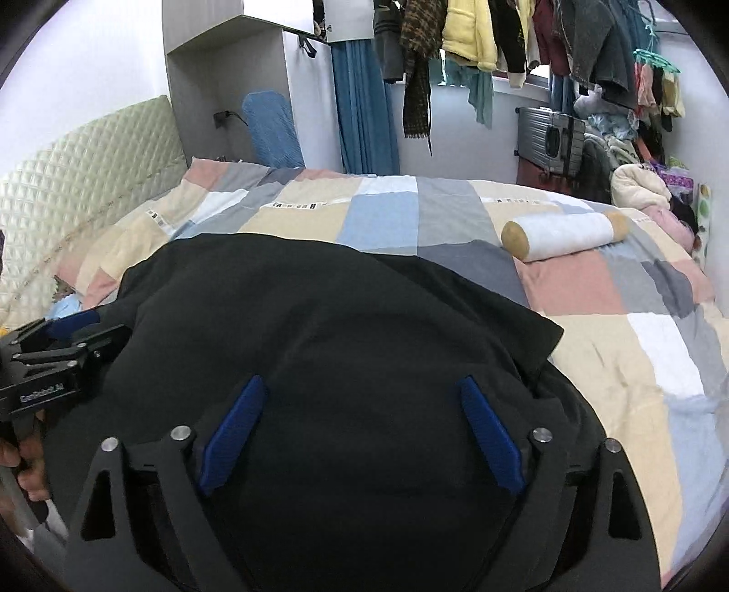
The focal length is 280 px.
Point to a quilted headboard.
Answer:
(86,168)

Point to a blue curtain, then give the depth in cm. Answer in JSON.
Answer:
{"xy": [364, 105], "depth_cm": 168.5}

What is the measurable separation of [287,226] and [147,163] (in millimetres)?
837

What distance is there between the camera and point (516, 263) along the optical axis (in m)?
0.407

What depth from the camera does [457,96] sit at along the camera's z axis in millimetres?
1593

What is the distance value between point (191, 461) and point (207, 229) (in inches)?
28.38

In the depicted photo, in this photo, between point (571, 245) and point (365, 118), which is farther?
point (365, 118)

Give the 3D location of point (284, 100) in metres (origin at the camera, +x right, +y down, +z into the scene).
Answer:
(-0.365, -0.965, 1.072)

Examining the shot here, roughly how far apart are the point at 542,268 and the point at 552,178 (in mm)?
1469

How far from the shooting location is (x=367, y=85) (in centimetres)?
158.6

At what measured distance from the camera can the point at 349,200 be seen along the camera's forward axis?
68.2 centimetres

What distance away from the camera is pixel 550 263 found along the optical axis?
409 millimetres

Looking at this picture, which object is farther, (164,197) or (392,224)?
(164,197)

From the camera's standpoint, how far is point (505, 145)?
1752 mm

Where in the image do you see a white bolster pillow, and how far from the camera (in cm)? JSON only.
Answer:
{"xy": [565, 234], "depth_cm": 40.5}

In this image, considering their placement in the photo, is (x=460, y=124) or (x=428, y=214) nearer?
(x=428, y=214)

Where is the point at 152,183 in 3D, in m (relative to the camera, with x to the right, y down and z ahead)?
(-0.861, -0.485, 0.853)

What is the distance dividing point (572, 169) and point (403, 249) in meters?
1.623

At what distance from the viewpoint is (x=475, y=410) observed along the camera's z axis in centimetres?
9.1

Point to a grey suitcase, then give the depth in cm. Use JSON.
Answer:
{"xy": [551, 136], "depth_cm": 117.2}

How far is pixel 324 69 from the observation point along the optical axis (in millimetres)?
1378
